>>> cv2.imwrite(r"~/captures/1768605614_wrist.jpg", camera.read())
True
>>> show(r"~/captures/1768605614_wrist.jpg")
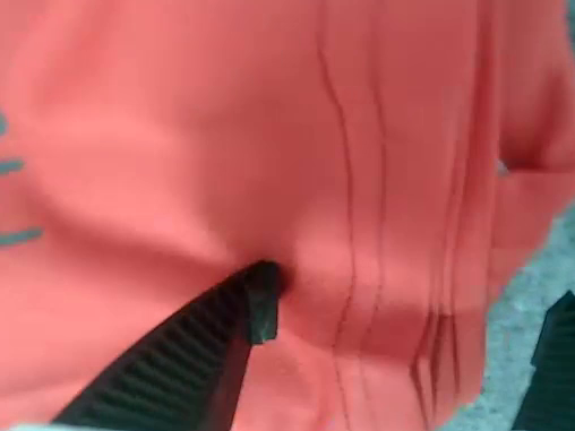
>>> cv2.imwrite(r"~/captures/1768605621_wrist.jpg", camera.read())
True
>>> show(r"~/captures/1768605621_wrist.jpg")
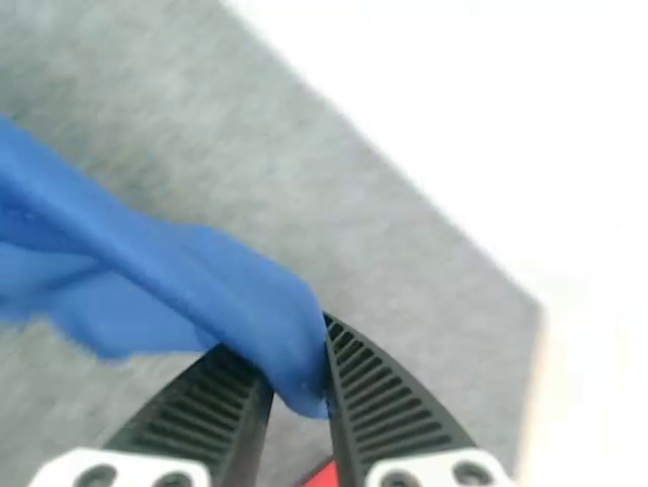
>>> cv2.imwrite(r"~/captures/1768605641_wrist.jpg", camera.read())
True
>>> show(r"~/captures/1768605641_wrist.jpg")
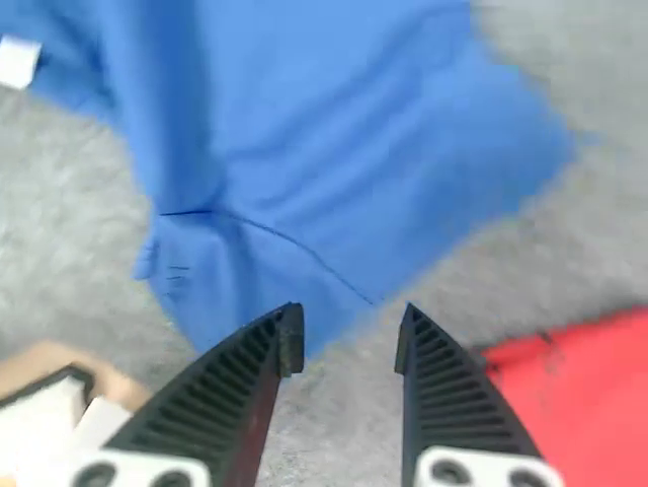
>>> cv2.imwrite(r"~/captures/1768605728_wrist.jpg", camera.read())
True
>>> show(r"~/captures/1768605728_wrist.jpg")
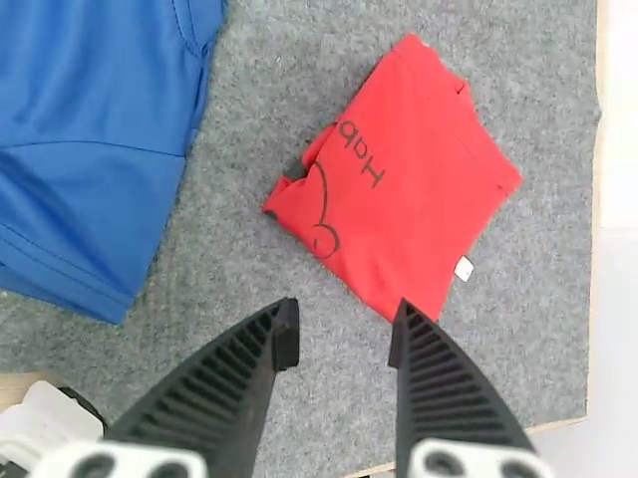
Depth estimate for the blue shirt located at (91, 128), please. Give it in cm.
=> It's roughly 24.2 cm from the lens.
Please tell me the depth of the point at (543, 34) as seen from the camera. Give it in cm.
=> Roughly 39.0 cm from the viewpoint.
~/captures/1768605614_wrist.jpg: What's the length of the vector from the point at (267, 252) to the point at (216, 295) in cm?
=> Estimated: 2.3 cm.
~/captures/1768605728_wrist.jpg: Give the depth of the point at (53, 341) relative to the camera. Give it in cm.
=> Somewhere near 23.7 cm.
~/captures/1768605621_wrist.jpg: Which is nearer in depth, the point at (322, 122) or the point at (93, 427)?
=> Closer: the point at (93, 427)
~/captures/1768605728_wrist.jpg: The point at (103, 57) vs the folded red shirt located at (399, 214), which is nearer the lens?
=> Closer: the point at (103, 57)
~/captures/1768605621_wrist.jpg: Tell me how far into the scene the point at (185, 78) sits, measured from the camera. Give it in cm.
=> I'd say 39.0 cm.
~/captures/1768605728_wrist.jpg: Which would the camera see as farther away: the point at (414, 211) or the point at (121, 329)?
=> The point at (414, 211), it's more distant.
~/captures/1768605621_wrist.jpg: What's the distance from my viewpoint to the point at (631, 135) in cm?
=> About 36.1 cm.
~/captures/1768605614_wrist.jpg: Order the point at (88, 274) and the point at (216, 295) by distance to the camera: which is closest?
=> The point at (216, 295) is nearer.
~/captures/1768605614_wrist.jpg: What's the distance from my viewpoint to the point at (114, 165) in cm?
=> 13.0 cm, roughly.
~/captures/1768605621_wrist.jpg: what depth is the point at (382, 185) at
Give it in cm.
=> Roughly 49.4 cm from the viewpoint.
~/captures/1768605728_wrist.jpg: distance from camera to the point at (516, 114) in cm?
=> The camera is 38.0 cm from the point at (516, 114).
